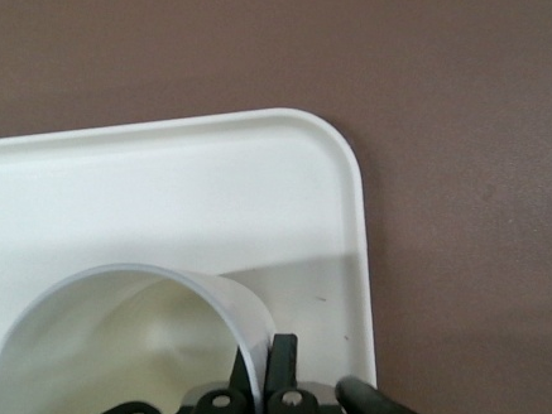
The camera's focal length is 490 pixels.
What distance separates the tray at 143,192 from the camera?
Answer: Around 219 mm.
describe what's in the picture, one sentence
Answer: A white cup is tipped toward the camera over a white tray with rounded corners on a brown surface, with black gripper parts at the bottom edge.
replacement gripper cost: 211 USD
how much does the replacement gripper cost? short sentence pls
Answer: The replacement gripper costs 211 USD.
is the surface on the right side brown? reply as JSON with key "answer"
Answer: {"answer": "yes"}
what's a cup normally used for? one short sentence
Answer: A cup is normally used for holding drinks.
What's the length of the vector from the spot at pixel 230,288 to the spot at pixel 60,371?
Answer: I'd say 60 mm.
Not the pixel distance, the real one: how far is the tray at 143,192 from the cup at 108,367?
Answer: About 74 mm, straight-line.
